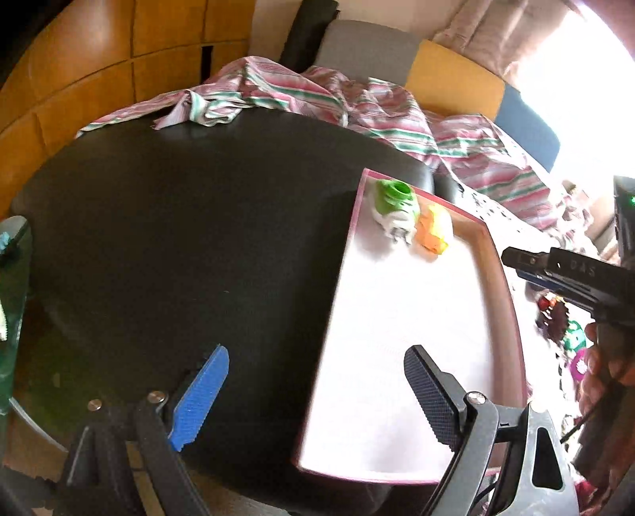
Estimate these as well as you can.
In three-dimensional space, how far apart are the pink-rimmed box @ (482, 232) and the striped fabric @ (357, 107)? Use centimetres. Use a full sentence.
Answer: From the pink-rimmed box @ (482, 232) to the striped fabric @ (357, 107) it is 51.5 cm.
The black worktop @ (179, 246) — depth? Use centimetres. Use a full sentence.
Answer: Judging by eye, the black worktop @ (179, 246) is 20.2 cm from the camera.
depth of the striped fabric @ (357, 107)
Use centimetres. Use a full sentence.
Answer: Judging by eye, the striped fabric @ (357, 107) is 55.7 cm from the camera.
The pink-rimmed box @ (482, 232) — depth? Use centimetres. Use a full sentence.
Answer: The pink-rimmed box @ (482, 232) has a depth from the camera of 27.1 cm.
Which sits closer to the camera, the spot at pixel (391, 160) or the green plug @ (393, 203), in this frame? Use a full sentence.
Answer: From the camera's viewpoint, the closer of the spot at pixel (391, 160) and the green plug @ (393, 203) is the green plug @ (393, 203).
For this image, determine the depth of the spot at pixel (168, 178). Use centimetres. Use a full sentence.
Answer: Measured from the camera, the spot at pixel (168, 178) is 25.6 cm away.
